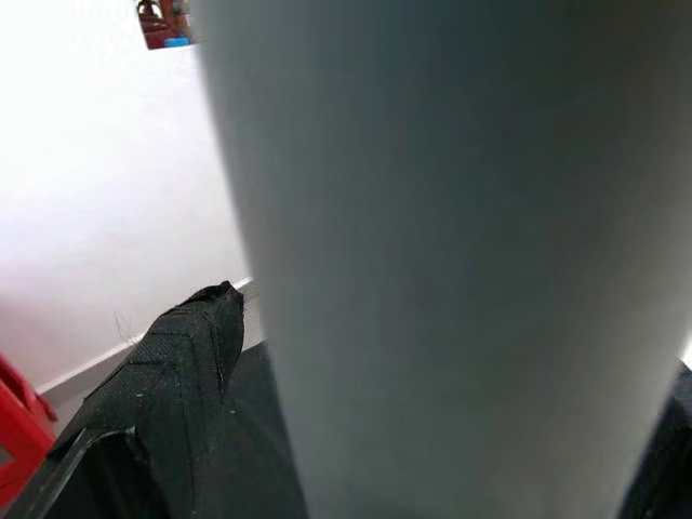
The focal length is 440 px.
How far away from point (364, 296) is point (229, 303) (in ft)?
0.17

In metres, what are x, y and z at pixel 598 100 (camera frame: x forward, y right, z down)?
(0.039, 0.023, -0.014)

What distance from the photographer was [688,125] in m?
0.04

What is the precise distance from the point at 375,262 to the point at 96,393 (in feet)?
0.17

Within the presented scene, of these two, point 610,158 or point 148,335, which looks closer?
point 610,158

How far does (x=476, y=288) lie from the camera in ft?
0.15

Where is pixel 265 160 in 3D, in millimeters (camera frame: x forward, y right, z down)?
(50, -9, -11)

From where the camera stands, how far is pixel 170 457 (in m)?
0.06

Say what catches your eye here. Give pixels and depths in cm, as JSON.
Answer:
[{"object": "leg", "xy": [454, 248], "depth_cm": 4.4}]

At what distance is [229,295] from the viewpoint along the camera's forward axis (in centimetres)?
9.6

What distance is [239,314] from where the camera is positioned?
9.6cm

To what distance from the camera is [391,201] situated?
45 millimetres

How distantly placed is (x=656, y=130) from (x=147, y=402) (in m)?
0.07

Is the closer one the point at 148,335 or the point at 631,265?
the point at 631,265

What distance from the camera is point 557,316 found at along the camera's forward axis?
0.05 metres

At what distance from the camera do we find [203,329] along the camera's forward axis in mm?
79
